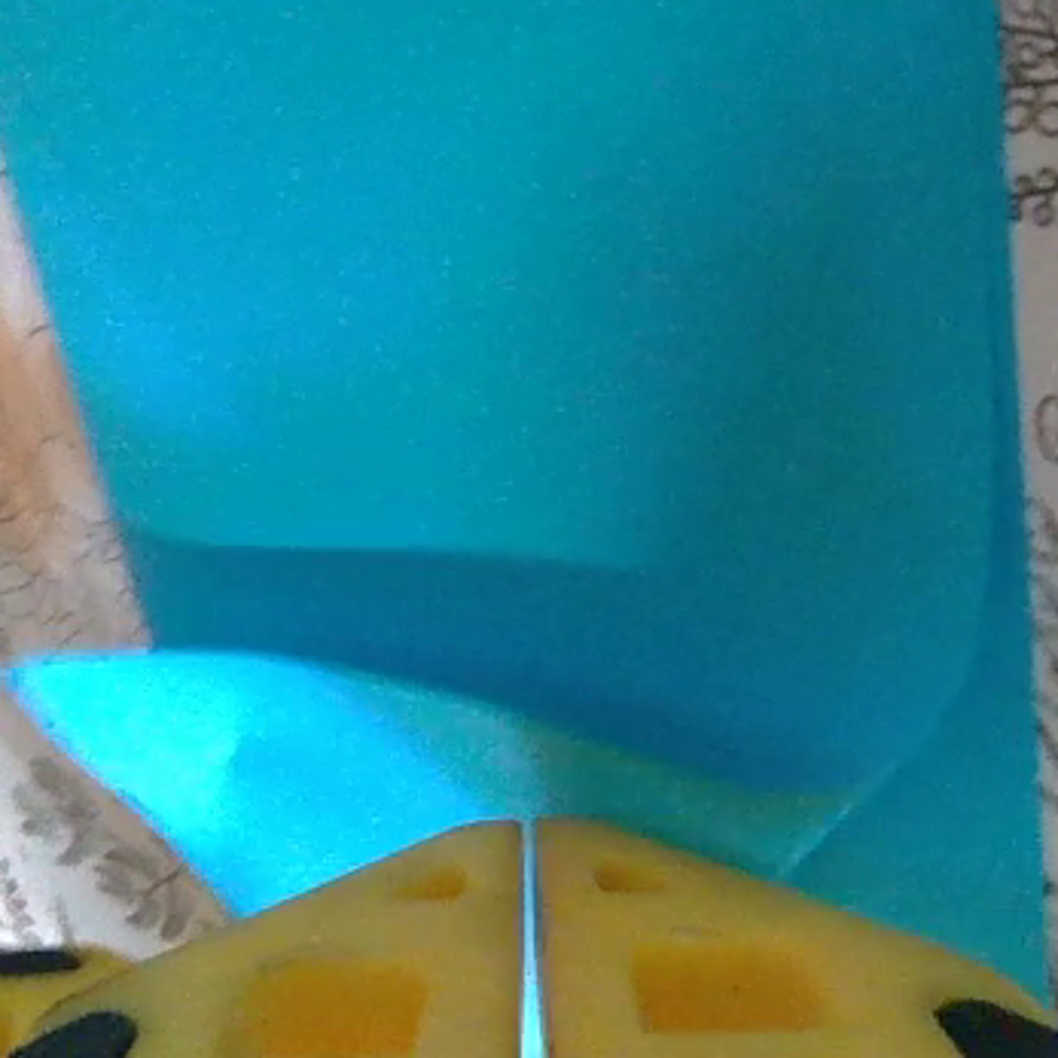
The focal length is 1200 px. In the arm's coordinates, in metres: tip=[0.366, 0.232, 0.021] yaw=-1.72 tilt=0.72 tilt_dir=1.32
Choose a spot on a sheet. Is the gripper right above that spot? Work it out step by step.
Sheet: at (507, 150)
Going straight down, the gripper lands at: (580, 834)
Error right in the picture ≈ -0.006 m
Error up in the picture ≈ 0.055 m
Picture right, in the arm's axes = (cos(yaw), sin(yaw)) = (cos(-1.72), sin(-1.72)) = (-0.149, -0.989)
Picture up, in the arm's axes = (-sin(yaw), cos(yaw)) = (0.989, -0.149)
Move = error right * picture right + error up * picture up = -0.006 * (-0.149, -0.989) + 0.055 * (0.989, -0.149) = (0.055, -0.002) m
New position = tip + move = (0.366, 0.232) + (0.055, -0.002) = (0.421, 0.230) m
Length of the move = sqrt(0.055^2 + (-0.002)^2) = 0.055 m
Lined up (within 0.02 m)? 0.055 >= 0.02, so no
